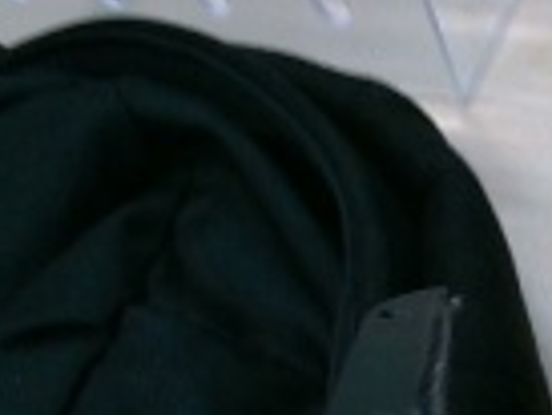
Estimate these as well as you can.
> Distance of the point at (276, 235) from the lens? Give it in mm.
The point at (276, 235) sits about 200 mm away.
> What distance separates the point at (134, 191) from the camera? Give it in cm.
That's 21.8 cm.
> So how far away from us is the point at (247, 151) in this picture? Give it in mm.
About 204 mm from the camera.
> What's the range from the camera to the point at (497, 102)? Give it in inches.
It's 9.3 in away.
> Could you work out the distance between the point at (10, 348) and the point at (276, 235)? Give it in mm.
approx 59 mm
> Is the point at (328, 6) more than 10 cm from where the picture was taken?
yes
